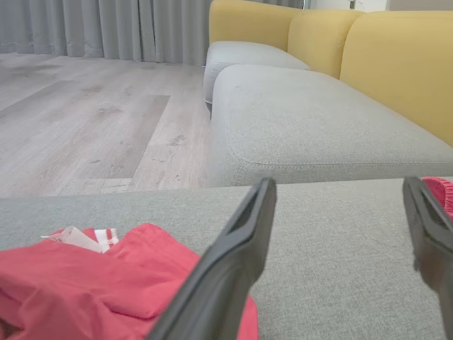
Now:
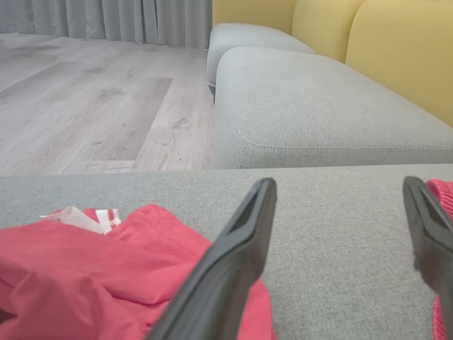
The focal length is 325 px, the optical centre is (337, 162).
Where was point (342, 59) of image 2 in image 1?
[337, 75]
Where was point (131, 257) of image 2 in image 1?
[128, 274]
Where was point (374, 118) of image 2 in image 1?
[366, 134]
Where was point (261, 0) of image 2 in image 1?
[257, 18]
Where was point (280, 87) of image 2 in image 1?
[274, 105]
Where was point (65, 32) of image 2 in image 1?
[63, 51]
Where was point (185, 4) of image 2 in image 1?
[182, 23]
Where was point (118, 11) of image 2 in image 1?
[117, 30]
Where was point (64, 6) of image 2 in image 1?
[63, 27]
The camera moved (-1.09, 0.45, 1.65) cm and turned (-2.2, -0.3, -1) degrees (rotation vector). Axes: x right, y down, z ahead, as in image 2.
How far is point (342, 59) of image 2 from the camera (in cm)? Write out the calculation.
In image 1: (337, 75)
Lens distortion: small
Without the rotation = (337, 75) rotated by (2.2, 0.3, 1) degrees = (340, 62)
Parallax in y = 62 - 59 = 3 px, too small to triangulate
Estimated depth ≈ 166.6 cm
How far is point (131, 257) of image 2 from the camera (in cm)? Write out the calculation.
In image 1: (128, 274)
Lens distortion: too large to triangulate
Estimated depth ≈ 20.4 cm
